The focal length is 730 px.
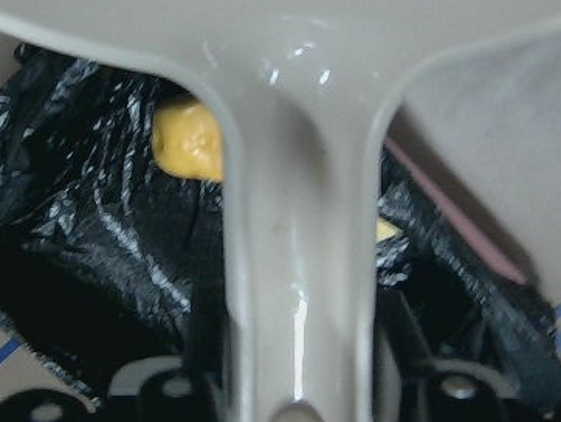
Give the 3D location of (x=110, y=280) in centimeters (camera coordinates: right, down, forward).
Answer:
(-11.1, 4.5, 47.3)

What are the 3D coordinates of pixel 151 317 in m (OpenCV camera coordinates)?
(-0.086, 0.070, 0.485)

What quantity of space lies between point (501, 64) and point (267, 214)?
1.115ft

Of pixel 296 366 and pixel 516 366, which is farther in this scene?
pixel 516 366

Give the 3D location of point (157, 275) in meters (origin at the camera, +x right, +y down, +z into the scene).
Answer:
(-0.081, 0.042, 0.478)

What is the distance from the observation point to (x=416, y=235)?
1.433 ft

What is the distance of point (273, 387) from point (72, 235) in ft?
1.09

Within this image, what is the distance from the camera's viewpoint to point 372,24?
15.4cm

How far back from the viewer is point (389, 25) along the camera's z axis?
0.15 metres

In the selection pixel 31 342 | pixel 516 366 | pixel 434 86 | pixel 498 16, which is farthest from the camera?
pixel 31 342

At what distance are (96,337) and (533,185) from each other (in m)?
0.30

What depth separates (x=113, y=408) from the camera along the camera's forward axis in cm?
10.9

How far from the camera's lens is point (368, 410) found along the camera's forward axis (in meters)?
0.15

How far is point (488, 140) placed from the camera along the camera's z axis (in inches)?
18.43

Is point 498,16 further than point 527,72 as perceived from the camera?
No

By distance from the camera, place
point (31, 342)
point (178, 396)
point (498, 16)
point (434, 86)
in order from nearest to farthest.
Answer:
point (178, 396)
point (498, 16)
point (434, 86)
point (31, 342)

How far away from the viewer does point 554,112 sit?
455 mm

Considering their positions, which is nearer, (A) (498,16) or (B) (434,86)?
(A) (498,16)

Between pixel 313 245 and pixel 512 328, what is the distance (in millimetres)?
297

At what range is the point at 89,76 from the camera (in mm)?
426

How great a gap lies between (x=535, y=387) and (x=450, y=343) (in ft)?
0.17

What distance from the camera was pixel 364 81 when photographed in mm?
147

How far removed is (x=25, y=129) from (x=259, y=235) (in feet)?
1.07
